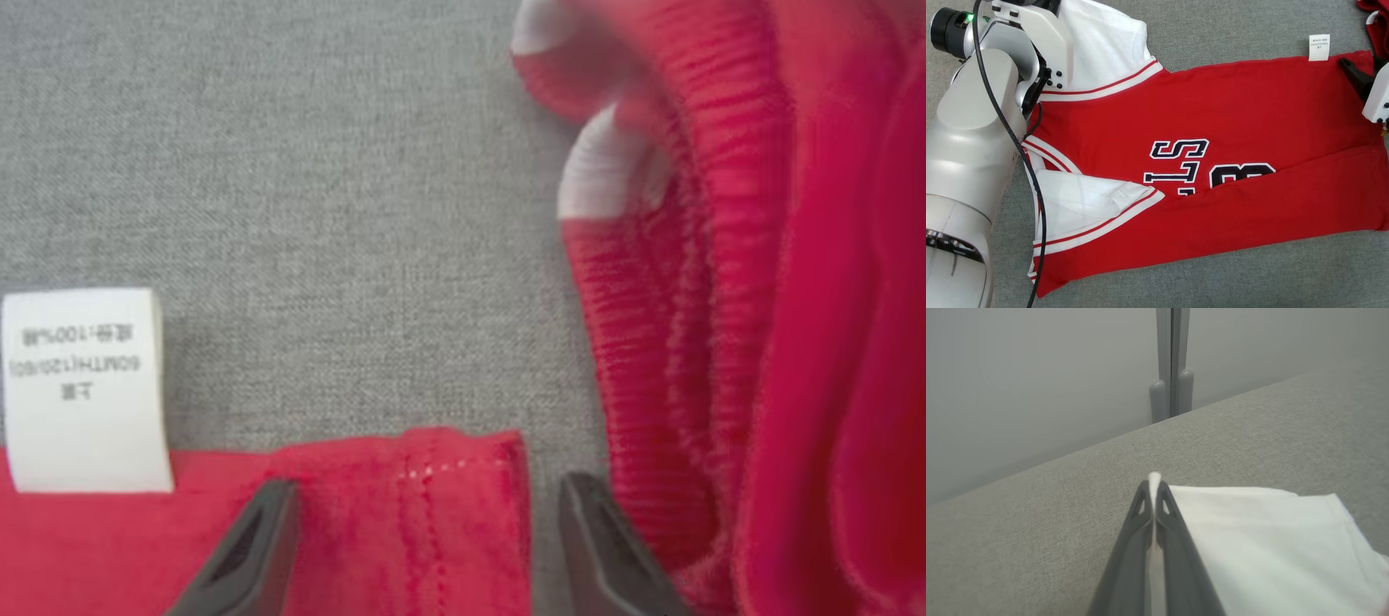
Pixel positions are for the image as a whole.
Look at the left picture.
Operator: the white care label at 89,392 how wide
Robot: 28 mm or so.
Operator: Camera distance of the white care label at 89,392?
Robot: It's roughly 109 mm from the lens.
